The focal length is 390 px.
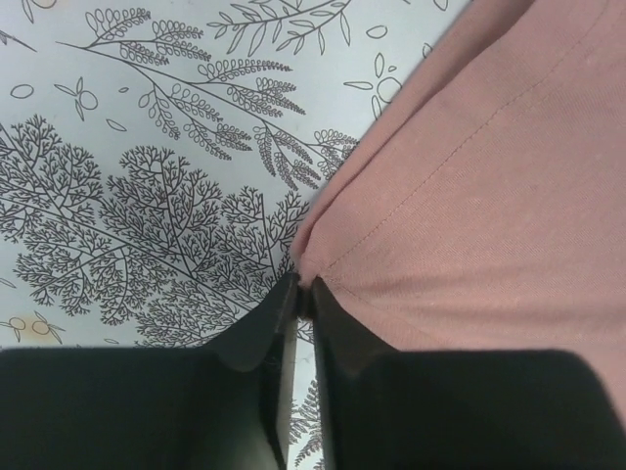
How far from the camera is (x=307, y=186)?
137mm

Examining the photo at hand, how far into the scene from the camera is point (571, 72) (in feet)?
0.406

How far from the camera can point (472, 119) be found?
130 millimetres

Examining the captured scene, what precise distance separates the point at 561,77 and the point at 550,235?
58 mm

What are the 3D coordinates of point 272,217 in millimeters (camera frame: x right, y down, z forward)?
(-12, -8, 141)

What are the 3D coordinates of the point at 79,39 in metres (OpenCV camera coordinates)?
(-0.068, -0.060, 0.114)

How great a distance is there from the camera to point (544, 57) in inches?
4.78

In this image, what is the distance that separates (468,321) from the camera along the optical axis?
16.3 centimetres

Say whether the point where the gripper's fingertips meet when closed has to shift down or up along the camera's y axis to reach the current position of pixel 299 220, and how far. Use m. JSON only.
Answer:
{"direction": "up", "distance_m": 0.025}

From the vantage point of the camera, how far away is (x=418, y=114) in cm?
12.9

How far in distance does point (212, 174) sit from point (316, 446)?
148mm

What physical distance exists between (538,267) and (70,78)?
18.2 cm

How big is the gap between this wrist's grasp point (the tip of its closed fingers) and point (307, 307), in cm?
1.2

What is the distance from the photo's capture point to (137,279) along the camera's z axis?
15.0 cm

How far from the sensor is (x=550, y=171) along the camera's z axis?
13.8 centimetres

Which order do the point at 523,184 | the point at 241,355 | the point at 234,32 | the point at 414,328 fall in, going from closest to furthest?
the point at 241,355 < the point at 234,32 < the point at 523,184 < the point at 414,328

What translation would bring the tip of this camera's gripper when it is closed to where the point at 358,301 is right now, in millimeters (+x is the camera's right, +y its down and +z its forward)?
(23, 7, 6)

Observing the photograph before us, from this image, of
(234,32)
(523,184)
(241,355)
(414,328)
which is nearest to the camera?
(241,355)

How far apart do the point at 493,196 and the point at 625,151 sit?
0.158 ft

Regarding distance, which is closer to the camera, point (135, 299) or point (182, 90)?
point (182, 90)

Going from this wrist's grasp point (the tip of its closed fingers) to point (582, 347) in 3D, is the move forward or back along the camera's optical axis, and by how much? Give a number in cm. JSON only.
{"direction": "forward", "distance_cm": 2.9}

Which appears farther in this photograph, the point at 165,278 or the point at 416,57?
the point at 165,278

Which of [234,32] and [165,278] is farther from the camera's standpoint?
[165,278]

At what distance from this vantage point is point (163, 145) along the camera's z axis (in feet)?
0.422

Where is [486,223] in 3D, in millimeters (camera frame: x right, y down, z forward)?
(68, -6, 144)

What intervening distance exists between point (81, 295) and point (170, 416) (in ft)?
0.467

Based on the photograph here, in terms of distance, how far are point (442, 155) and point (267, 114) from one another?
6.2 cm
